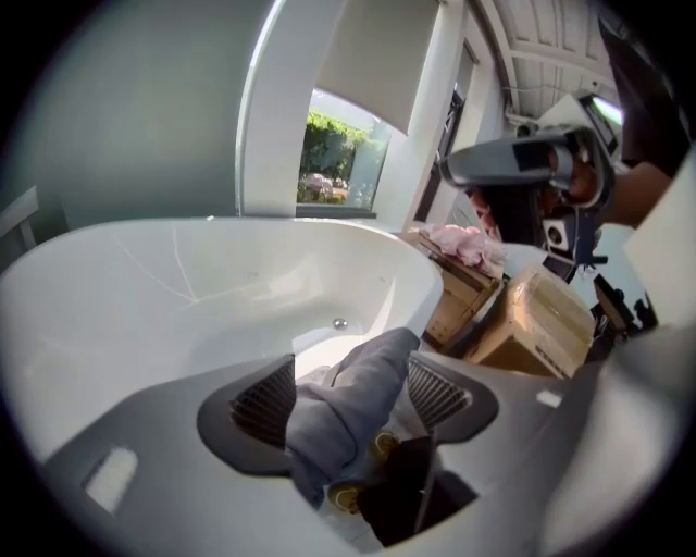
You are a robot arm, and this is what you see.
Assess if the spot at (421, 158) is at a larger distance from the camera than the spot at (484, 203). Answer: yes
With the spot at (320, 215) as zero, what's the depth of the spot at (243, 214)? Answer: -49.1 cm
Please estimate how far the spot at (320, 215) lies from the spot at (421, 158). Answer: 78.1 cm
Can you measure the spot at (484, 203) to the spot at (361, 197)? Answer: 127.1 cm
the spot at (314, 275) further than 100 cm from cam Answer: no
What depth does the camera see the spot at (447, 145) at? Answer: 130.2 cm
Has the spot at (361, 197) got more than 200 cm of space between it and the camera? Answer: no
